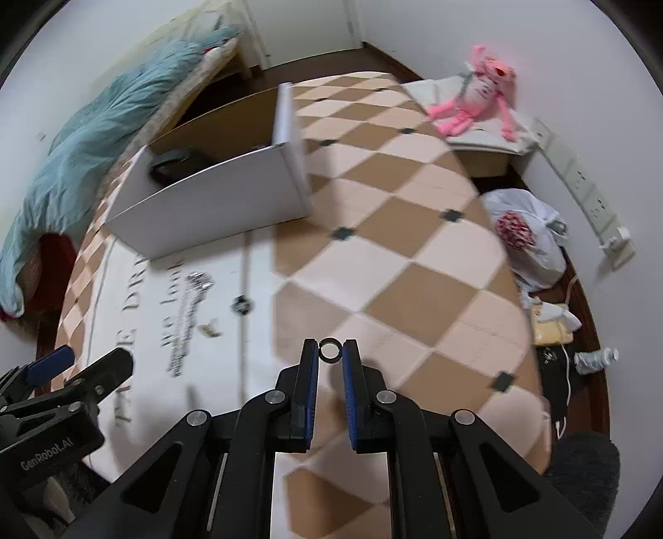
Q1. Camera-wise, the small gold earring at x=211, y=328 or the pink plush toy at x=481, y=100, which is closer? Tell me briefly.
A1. That would be the small gold earring.

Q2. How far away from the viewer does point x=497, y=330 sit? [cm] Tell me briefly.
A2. 13.3 cm from the camera.

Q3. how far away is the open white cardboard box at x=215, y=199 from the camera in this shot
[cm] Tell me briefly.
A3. It's roughly 16.3 cm from the lens.

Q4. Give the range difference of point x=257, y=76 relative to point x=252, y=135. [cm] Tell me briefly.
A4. Around 138.0 cm deeper.

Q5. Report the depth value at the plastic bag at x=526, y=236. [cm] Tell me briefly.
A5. 42.7 cm.

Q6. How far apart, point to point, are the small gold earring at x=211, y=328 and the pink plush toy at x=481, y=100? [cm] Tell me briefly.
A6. About 86.2 cm apart.

